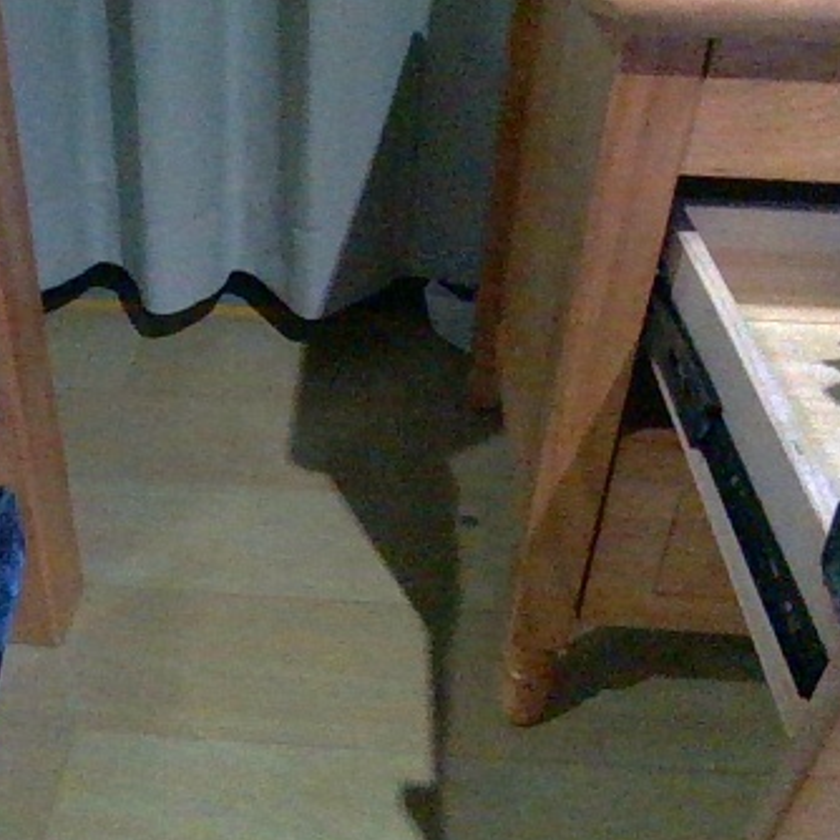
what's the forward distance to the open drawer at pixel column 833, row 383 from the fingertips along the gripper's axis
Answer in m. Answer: About 0.236 meters.
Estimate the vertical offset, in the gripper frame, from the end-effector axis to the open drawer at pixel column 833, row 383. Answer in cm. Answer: Down: 13.9 centimeters.
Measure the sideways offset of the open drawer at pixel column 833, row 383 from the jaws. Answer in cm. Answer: Right: 18.1 centimeters.
